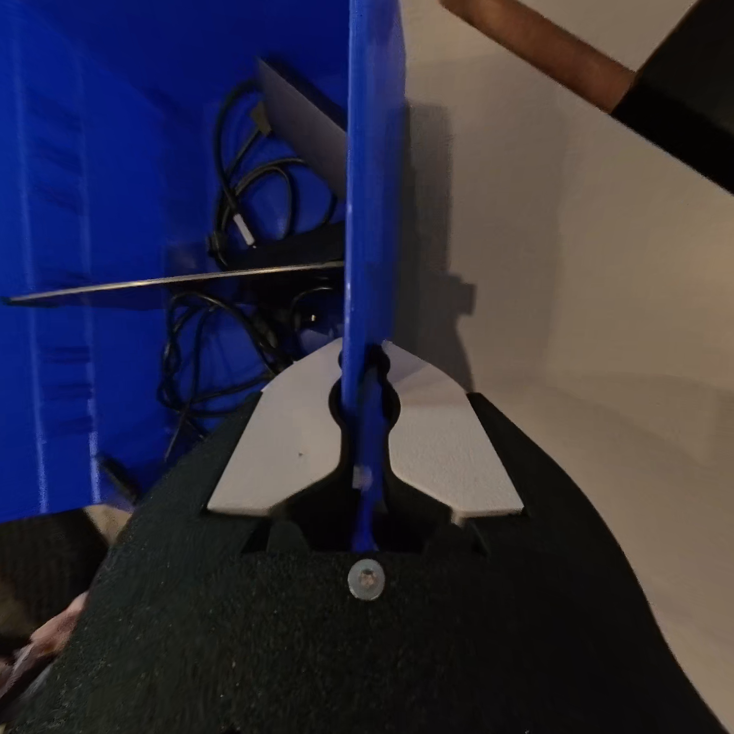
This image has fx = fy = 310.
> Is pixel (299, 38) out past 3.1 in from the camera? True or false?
True
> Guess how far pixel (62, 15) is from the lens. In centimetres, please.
16.4 cm
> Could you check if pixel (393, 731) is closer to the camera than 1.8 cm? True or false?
False
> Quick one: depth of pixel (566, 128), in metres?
0.167 m
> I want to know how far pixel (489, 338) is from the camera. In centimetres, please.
18.6 cm
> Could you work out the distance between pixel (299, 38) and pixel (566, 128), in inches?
6.0 in
